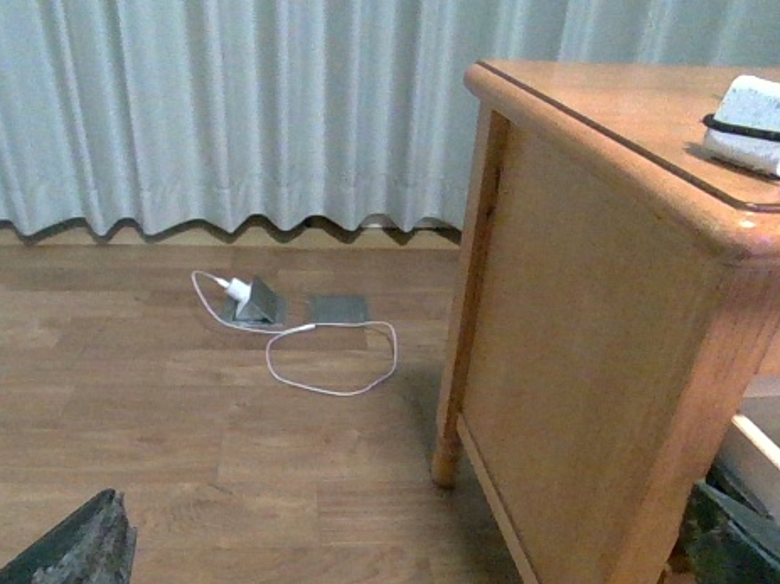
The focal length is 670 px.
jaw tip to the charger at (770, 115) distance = 33 cm
